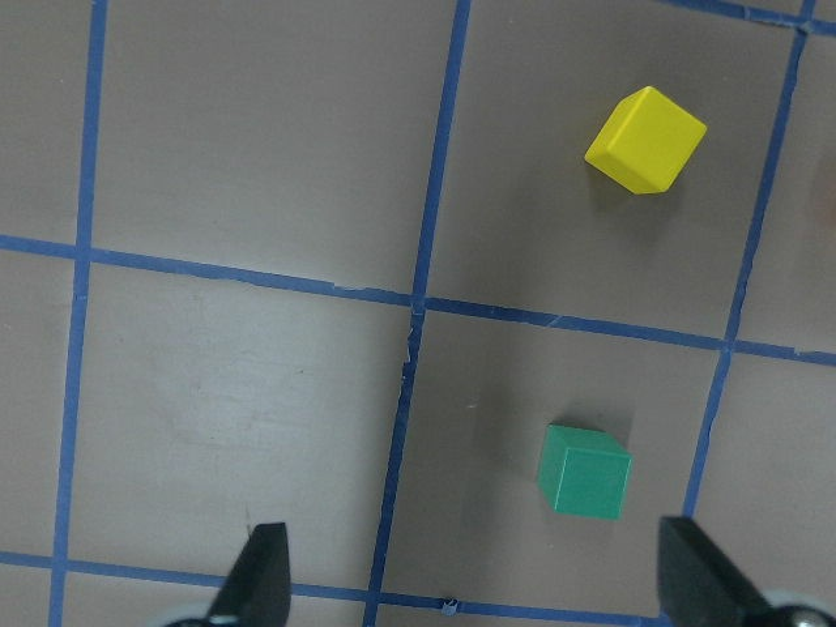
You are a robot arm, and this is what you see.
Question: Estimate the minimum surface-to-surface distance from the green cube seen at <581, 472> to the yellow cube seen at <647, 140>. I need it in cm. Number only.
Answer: 18

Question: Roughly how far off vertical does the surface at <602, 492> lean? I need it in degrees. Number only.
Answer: 89

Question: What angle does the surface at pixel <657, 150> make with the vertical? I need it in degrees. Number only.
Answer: 89

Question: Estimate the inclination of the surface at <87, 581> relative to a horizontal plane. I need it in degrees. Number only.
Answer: 0

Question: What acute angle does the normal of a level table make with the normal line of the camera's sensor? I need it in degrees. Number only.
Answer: 9

